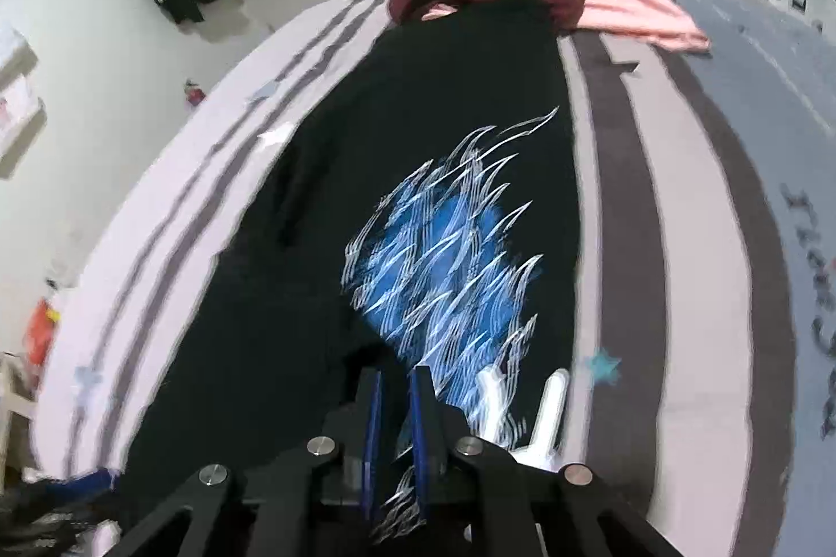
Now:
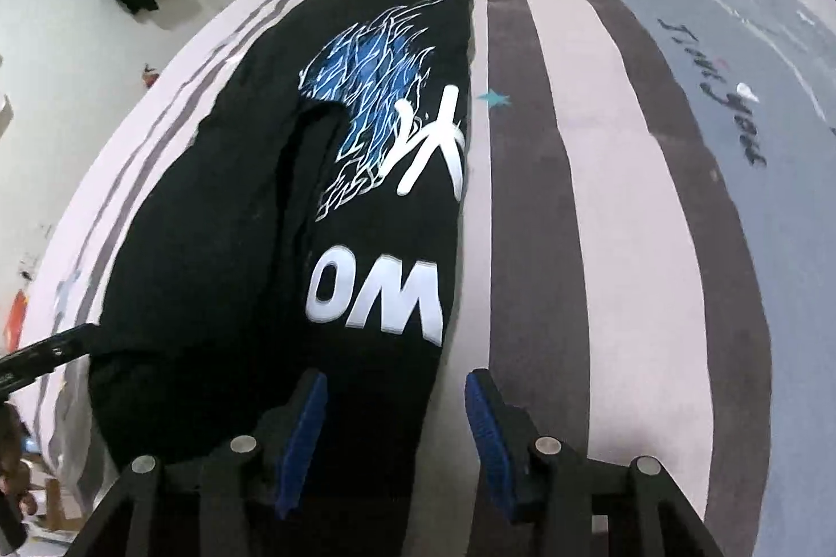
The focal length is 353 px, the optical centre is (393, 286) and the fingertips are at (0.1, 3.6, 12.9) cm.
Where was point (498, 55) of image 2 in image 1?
[609, 272]
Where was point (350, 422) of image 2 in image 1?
out of view
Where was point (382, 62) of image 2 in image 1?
[463, 257]
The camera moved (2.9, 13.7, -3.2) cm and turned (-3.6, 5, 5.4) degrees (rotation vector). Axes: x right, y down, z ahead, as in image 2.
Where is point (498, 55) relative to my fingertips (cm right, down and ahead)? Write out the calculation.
Match in image 1: (609, 272)
Lens distortion: too large to triangulate
Estimated depth ≈ 21.2 cm
Right of the camera ≈ 7.8 cm
Down from the camera ≈ -17.2 cm
From the fingertips = (right, down, depth) - fingertips = (7.8, -17.2, 21.2) - (0.1, 3.6, 12.9) = (7.7, -20.8, 8.3) cm
If I closed now, would that point be between the fingertips? no
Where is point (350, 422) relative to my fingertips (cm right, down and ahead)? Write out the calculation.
Match in image 1: out of view, so can't triangulate
Estimated depth ≈ 12.7 cm
Right of the camera ≈ -1.6 cm
Down from the camera ≈ 5.2 cm
From the fingertips = (right, down, depth) - fingertips = (-1.6, 5.2, 12.7) - (0.1, 3.6, 12.9) = (-1.7, 1.6, -0.2) cm
If I closed now, would that point be between the fingertips? maybe
